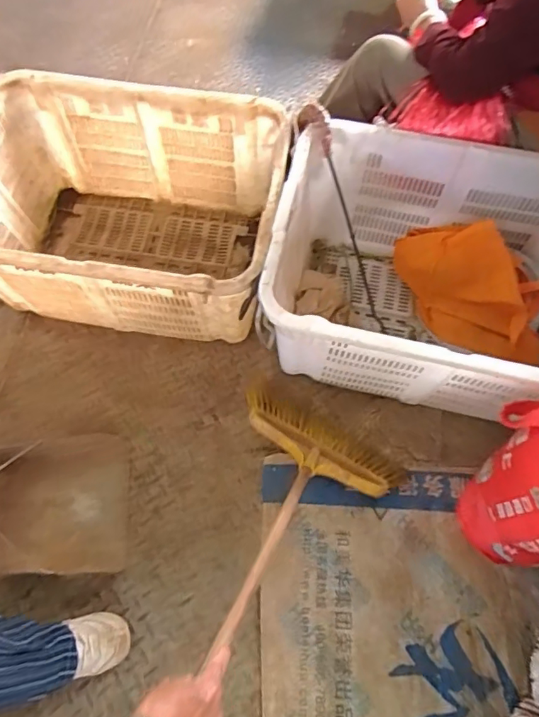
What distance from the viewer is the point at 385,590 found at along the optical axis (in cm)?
98.1

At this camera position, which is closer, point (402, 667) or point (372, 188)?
point (402, 667)

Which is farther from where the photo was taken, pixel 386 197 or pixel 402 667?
pixel 386 197

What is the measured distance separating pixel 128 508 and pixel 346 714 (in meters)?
0.535

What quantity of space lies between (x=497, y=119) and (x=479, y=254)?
0.895ft

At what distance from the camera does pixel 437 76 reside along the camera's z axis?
2.969ft

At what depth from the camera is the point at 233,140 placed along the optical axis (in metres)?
1.093

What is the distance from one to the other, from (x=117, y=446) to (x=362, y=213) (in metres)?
0.760

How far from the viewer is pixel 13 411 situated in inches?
43.73

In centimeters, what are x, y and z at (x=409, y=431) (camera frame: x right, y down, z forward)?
(30.0, 14.8, 110.3)

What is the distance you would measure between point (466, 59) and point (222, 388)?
2.600ft

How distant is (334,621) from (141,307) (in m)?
0.698

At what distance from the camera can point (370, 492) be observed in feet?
3.322

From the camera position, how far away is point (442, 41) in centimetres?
86.8

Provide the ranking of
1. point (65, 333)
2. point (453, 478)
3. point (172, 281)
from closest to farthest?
point (172, 281), point (453, 478), point (65, 333)

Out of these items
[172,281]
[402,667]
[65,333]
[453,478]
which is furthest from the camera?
[65,333]

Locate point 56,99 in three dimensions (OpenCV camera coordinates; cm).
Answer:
(-46.0, -56.6, 104.1)

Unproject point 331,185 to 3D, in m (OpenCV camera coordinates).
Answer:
(0.136, -0.389, 1.088)

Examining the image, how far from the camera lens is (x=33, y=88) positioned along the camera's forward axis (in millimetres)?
1021

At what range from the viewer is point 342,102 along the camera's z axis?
1028 millimetres

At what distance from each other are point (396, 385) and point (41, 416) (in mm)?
758

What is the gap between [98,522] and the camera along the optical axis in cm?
102.8

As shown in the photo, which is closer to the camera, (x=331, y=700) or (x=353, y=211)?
(x=331, y=700)
